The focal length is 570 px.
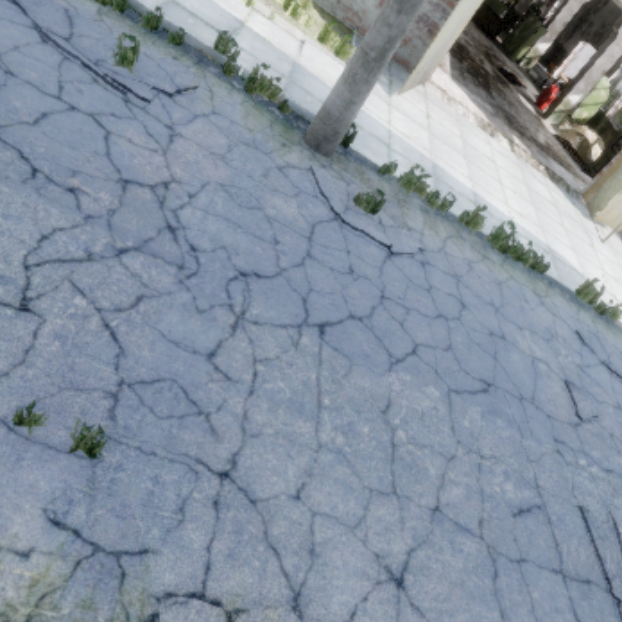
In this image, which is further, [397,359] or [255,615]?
[397,359]

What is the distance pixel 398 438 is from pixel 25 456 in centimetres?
309

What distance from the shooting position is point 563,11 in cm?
2299

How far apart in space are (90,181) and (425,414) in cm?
390

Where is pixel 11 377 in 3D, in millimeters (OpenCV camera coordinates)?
(-1905, 456, 4056)

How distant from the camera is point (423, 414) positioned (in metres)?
5.84

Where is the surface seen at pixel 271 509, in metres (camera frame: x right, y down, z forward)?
(-0.27, 1.49, 4.24)

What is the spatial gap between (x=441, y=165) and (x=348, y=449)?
7739 millimetres

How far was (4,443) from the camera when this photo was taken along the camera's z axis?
12.3ft

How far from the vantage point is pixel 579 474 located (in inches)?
258

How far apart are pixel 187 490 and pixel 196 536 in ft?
1.11

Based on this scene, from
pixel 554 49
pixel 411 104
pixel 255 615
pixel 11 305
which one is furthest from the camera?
pixel 554 49

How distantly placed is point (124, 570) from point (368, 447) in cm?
233

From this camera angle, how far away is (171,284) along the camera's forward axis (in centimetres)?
536

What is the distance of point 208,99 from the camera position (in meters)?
8.02

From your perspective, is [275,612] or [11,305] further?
[11,305]

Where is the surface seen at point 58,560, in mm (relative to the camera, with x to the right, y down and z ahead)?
(-1404, 1428, 3404)

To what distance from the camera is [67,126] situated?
20.1 feet

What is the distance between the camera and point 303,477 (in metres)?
4.58

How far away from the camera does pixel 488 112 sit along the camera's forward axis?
15.9m

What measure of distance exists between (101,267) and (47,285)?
49cm

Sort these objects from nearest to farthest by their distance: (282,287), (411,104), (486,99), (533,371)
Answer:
(282,287) → (533,371) → (411,104) → (486,99)

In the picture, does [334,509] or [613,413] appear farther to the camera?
[613,413]
